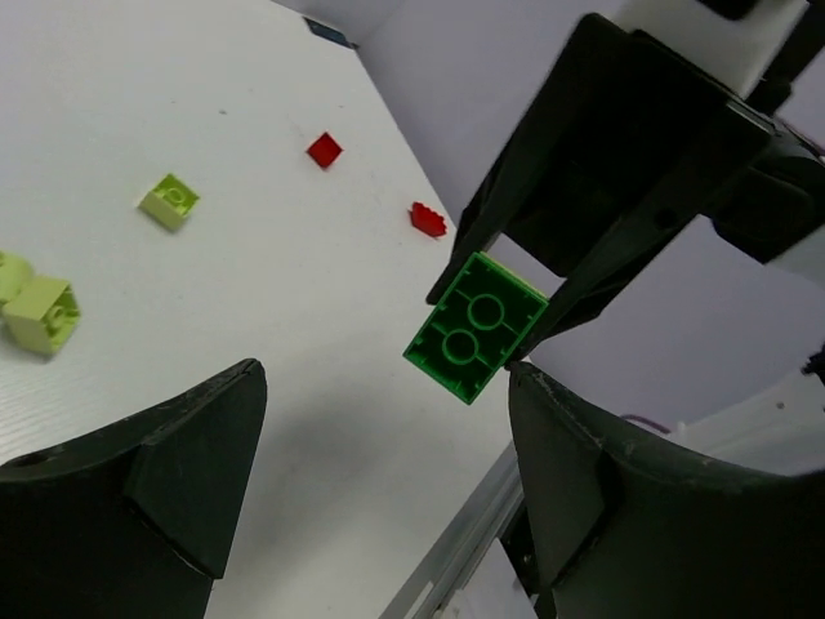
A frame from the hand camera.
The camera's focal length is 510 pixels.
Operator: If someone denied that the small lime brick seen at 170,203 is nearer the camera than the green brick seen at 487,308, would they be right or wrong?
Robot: Right
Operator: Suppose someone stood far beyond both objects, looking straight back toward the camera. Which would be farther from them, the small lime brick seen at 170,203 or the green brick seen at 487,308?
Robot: The green brick
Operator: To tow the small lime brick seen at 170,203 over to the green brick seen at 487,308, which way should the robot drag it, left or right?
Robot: Right
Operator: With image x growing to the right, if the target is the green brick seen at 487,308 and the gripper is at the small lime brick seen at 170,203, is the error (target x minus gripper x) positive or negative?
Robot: Positive
